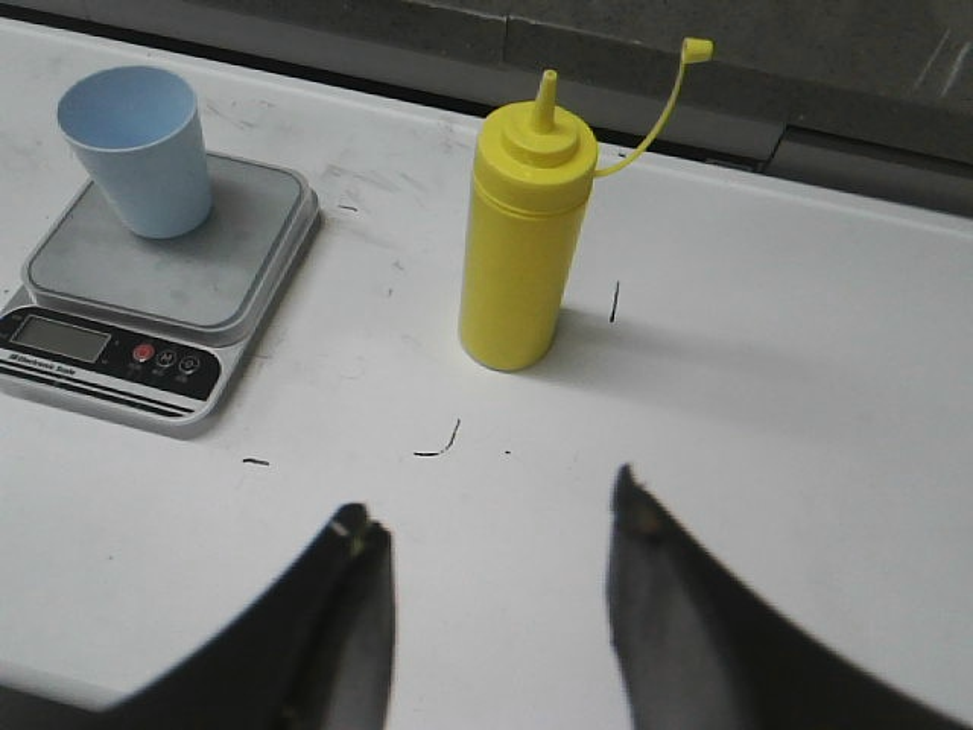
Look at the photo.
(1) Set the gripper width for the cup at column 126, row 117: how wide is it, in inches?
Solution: Roughly 2.8 in
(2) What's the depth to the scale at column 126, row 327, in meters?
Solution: Roughly 0.458 m
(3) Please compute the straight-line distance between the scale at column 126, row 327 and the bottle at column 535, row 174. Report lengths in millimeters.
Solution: Roughly 272 mm
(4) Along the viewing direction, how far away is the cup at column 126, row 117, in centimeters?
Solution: Roughly 45.5 cm
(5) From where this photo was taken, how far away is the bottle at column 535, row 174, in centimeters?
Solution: Roughly 35.4 cm
